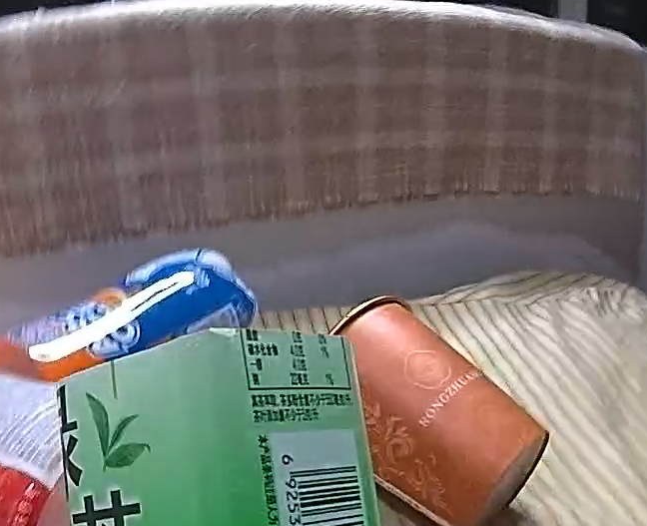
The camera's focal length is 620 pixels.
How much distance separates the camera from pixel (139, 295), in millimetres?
Approximately 263mm.
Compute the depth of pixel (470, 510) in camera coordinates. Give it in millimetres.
The depth is 194mm.
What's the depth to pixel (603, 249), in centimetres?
49.4cm.
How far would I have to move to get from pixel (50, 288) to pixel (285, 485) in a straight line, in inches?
Estimated: 11.4in.
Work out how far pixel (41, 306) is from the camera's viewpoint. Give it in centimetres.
Somewhere near 33.2cm.
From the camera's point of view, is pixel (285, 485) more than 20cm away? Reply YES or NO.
NO
